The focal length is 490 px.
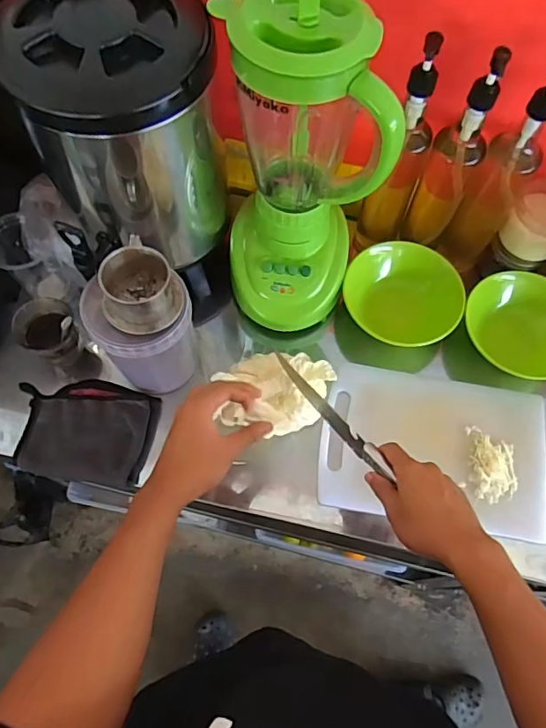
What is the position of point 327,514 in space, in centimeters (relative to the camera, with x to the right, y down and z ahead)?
(7.0, 19.6, 62.1)

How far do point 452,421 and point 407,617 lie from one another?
2.754 feet

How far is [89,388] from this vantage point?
680mm

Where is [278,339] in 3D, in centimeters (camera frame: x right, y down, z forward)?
(0.9, -3.7, 76.4)

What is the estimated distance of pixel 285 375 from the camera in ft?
2.05

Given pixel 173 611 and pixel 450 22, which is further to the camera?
pixel 173 611

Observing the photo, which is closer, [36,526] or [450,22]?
[450,22]

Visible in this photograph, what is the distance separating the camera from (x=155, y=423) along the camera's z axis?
66.8 centimetres

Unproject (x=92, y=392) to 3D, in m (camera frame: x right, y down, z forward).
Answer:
(-0.246, 0.040, 0.680)

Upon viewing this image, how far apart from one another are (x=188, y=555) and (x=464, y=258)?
3.357ft

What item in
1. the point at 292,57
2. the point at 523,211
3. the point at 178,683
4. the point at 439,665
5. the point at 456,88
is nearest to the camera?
the point at 292,57

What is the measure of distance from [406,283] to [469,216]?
0.13 metres

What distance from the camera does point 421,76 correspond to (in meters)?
0.55

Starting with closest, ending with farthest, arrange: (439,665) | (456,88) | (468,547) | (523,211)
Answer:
(468,547)
(456,88)
(523,211)
(439,665)

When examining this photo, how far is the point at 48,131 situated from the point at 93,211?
109 mm

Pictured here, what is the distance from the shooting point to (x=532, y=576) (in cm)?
59.2

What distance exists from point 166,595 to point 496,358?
3.330ft

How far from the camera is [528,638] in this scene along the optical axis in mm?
369

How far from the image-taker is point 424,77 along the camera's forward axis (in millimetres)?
550

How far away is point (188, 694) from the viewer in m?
0.47

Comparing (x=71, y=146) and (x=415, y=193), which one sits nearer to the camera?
(x=71, y=146)

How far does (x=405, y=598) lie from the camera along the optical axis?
4.172 feet

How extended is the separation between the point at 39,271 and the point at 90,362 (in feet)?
0.51
